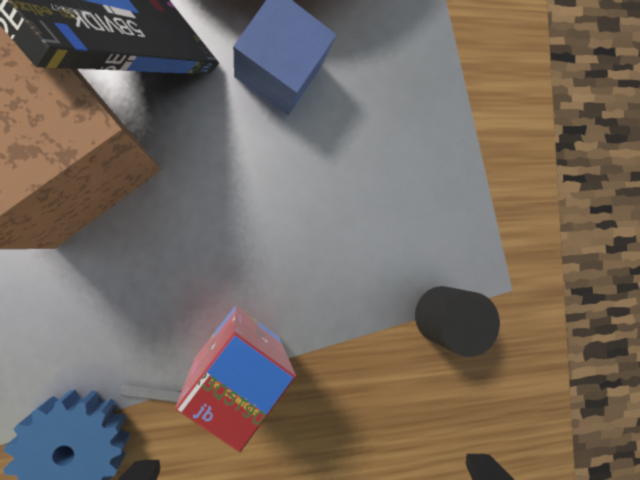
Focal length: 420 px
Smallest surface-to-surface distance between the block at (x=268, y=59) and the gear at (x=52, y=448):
158 mm
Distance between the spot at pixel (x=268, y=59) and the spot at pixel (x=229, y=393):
133 mm
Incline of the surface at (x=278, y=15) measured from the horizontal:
0 degrees
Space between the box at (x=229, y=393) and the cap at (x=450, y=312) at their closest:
72 mm
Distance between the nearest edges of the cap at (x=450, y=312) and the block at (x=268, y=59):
116 mm
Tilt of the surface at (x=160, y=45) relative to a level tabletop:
56 degrees
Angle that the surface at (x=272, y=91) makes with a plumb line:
0 degrees
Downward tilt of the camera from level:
79 degrees
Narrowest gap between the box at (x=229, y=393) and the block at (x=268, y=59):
97 mm
